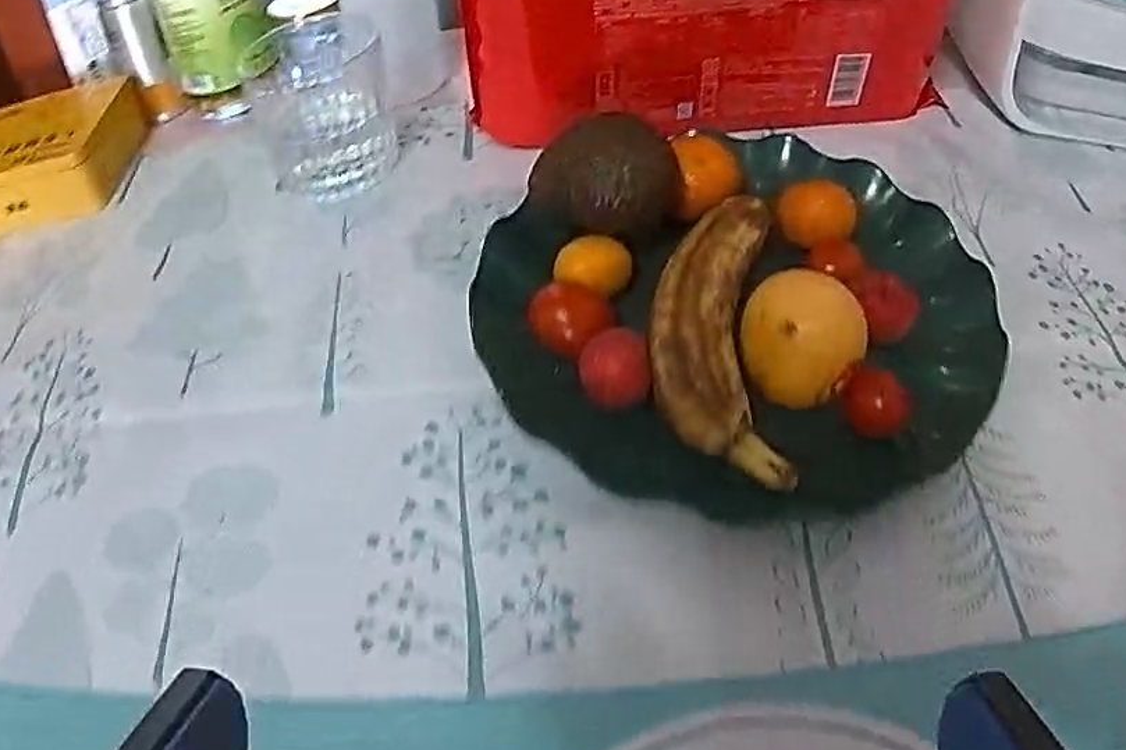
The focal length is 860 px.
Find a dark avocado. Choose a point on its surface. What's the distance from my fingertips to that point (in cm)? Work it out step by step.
Where the fingertips would meet: at (580, 663), depth ~ 13.1 cm
Dark avocado: at (606, 173), depth ~ 37.4 cm
Ahead = object depth - fingertip depth = 37.4 - 13.1 = 24.3 cm
Right of the fingertips ~ 1.1 cm
Down from the fingertips ~ -15.5 cm
Distance = sqrt(ahead**2 + right**2 + down**2) = sqrt(24.3**2 + 1.1**2 + (-15.5)**2) = 28.8 cm
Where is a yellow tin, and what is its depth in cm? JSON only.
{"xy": [42, 160], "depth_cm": 44.5}
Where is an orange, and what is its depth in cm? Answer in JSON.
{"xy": [814, 210], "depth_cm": 38.8}
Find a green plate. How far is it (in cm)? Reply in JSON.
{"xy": [947, 361], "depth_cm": 35.4}
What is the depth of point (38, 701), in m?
0.288
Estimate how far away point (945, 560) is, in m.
0.314
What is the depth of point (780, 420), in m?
0.351
